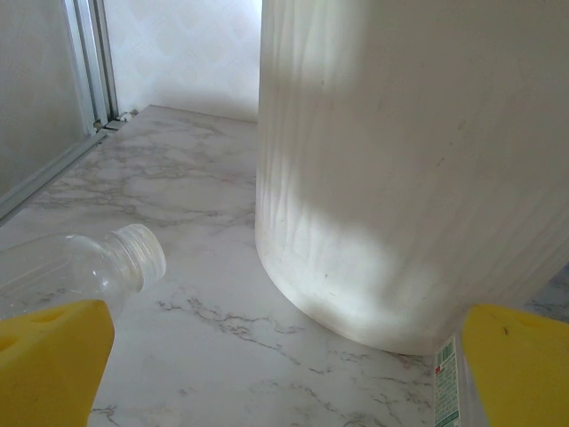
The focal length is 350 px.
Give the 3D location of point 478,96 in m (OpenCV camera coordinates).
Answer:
(0.070, -0.041, 0.123)

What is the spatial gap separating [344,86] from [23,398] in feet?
0.46

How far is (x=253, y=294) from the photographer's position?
0.25m

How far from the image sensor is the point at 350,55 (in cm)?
13.6

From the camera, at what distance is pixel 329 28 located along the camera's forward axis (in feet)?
0.45

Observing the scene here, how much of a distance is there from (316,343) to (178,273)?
4.36 inches

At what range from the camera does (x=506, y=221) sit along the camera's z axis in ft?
0.51

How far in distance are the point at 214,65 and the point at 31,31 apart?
0.20m

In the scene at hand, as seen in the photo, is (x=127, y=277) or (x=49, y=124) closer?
(x=127, y=277)

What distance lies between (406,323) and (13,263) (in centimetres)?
26.8

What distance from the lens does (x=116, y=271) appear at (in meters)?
0.21

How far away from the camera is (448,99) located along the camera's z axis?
127 millimetres

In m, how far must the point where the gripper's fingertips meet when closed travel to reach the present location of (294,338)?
0.14

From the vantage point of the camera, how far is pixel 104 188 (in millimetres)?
326

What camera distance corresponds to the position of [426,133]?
0.455 feet

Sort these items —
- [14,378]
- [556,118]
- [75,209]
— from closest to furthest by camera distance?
[14,378] → [556,118] → [75,209]

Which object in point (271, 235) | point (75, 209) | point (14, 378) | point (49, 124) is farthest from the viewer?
point (49, 124)

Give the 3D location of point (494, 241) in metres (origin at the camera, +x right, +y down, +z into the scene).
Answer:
(0.101, 0.014, 0.165)

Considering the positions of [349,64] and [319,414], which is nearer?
[349,64]

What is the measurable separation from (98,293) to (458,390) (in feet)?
0.70

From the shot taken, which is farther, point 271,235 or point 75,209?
point 75,209

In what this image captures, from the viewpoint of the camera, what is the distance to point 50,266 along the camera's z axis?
0.795ft

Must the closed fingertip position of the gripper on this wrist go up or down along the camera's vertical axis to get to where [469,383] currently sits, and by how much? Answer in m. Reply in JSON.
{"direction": "down", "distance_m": 0.050}

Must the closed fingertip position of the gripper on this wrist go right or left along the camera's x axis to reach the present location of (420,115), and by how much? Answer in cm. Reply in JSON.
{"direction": "right", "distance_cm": 5.2}

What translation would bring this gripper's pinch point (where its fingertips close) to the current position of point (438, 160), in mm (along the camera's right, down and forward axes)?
(63, -51, 48)

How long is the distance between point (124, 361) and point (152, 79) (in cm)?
39.4

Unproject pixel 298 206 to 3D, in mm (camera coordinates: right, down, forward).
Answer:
(9, -3, 201)
